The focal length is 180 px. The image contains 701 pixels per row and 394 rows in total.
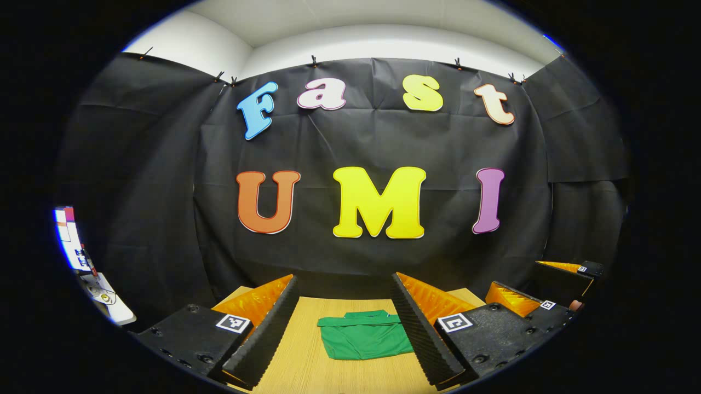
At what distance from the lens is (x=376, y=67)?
53.0 cm

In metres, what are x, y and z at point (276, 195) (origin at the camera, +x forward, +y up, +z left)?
(0.559, 0.012, 0.242)

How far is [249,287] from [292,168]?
58.8 cm

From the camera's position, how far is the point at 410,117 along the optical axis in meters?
0.552

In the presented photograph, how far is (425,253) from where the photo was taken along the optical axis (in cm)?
55.9

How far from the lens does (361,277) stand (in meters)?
0.569

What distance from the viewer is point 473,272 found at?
559 mm

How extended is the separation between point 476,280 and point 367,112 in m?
0.913

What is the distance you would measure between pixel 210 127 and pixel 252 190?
0.425m

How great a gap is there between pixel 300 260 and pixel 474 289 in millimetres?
765

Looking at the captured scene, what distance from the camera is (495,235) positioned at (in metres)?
0.526

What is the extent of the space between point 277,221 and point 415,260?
19.96 inches

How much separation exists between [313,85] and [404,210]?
0.637 meters

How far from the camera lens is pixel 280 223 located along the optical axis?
1.838 ft

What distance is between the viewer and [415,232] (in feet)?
1.826

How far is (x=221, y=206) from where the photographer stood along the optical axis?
0.544 metres

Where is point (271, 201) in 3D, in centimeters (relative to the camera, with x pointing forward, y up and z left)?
(55.8, -0.9, 26.1)

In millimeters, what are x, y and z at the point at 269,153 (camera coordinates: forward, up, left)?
(551, 180, 275)
